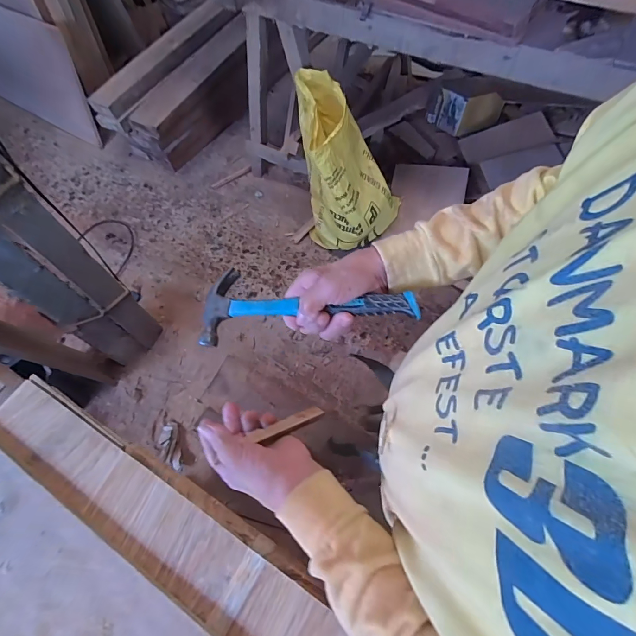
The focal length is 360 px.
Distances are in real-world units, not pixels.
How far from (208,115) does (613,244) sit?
6.758ft

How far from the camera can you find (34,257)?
3.159ft

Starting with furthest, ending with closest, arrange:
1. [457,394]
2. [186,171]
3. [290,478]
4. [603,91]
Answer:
[186,171] → [603,91] → [290,478] → [457,394]

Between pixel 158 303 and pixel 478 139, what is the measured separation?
157.4 cm

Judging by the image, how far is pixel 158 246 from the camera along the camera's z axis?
159.8cm

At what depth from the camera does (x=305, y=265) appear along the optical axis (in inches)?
59.72

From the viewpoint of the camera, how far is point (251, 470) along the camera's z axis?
387mm

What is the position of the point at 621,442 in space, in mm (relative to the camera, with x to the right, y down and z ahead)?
(113, 46, 134)

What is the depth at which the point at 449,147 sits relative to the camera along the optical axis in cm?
165.7

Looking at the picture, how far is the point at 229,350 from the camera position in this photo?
1.420 meters

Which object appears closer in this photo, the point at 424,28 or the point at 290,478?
the point at 290,478

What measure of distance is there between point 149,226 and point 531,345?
1.776 meters

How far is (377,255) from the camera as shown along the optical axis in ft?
1.333

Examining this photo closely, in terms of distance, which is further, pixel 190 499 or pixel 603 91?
pixel 603 91

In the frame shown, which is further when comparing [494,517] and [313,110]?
[313,110]

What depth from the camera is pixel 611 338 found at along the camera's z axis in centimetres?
15.3

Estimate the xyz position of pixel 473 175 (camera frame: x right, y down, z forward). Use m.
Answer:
(0.673, -0.617, 1.560)

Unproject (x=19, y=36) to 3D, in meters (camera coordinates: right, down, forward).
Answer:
(-1.353, -1.277, 1.635)

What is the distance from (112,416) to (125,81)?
5.009 feet

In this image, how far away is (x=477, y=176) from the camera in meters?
1.561

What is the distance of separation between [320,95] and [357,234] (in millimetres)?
483

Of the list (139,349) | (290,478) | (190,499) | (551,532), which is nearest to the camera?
(551,532)

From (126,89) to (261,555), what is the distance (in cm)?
206.2
